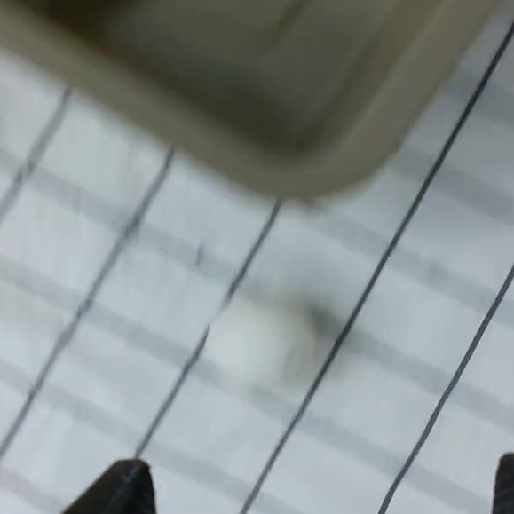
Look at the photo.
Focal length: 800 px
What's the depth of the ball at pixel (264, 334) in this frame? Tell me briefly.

The ball at pixel (264, 334) sits about 31.0 centimetres away.

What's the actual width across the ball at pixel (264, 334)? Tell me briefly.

I'd put it at 4.4 centimetres.

